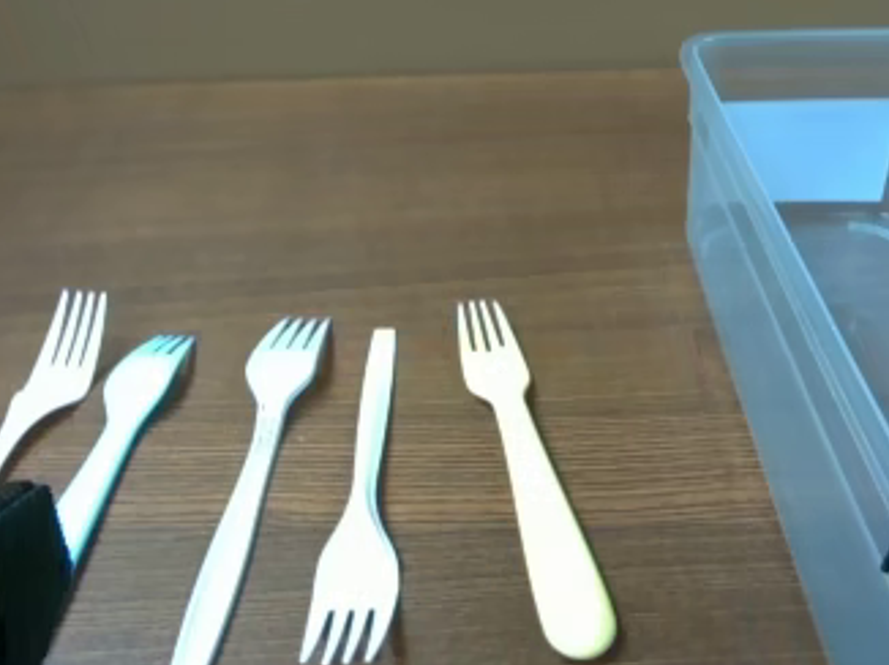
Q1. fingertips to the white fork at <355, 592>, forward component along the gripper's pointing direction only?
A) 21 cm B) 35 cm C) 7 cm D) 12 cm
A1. D) 12 cm

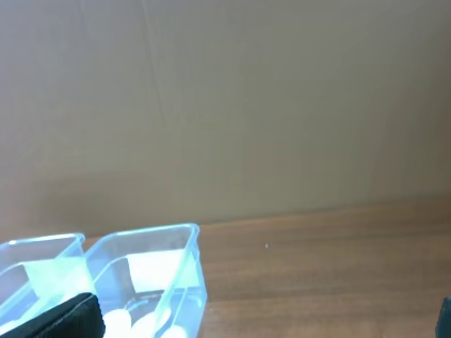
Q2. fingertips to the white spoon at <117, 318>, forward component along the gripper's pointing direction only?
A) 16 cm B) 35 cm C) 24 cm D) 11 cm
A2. C) 24 cm

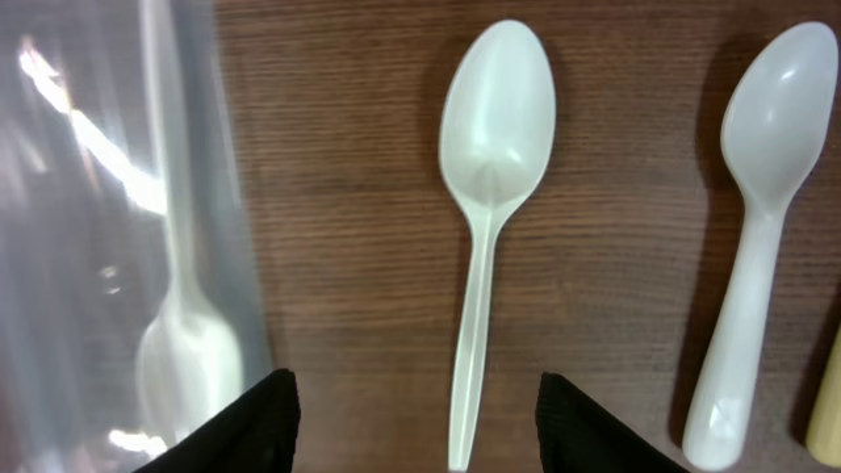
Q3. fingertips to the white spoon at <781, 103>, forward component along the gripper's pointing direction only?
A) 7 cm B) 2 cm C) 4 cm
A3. A) 7 cm

